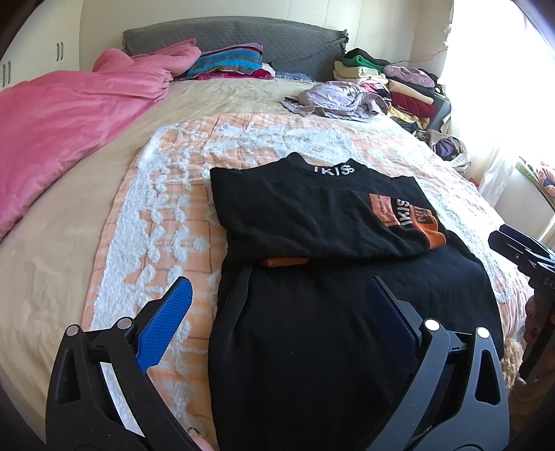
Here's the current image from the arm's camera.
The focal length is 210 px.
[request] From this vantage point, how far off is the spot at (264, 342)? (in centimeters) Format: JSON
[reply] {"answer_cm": 15.0}
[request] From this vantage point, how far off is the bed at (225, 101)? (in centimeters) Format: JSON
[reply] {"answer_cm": 74.6}
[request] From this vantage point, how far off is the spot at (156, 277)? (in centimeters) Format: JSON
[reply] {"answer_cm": 19.4}
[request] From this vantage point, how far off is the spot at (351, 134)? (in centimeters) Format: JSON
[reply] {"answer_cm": 56.6}
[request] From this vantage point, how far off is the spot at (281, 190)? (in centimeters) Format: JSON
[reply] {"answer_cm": 29.1}
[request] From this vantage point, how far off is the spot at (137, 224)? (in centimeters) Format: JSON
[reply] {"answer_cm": 23.9}
